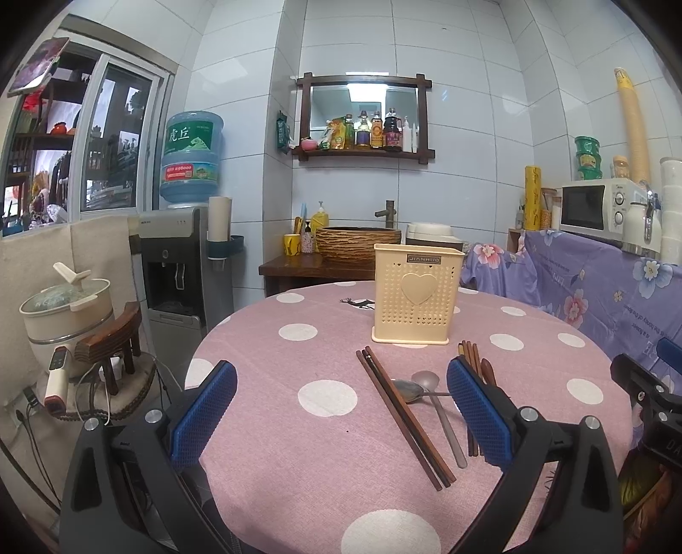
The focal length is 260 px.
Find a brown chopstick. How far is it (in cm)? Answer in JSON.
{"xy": [370, 372], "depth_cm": 33.7}
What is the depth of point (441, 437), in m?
0.217
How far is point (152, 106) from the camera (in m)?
0.742
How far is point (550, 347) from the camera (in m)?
0.365
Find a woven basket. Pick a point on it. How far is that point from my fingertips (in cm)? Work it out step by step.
Where the fingertips would meet: pixel (341, 354), depth ~ 13.1 cm
Woven basket: pixel (351, 245), depth ~ 101.7 cm
Ahead = object depth - fingertip depth = 101.7 - 13.1 = 88.6 cm
Right of the fingertips ~ 3.9 cm
Down from the fingertips ~ -19.4 cm
Total distance = sqrt(ahead**2 + right**2 + down**2) = sqrt(88.6**2 + 3.9**2 + (-19.4)**2) = 90.8 cm
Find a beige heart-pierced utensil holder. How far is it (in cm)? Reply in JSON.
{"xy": [415, 279], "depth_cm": 38.8}
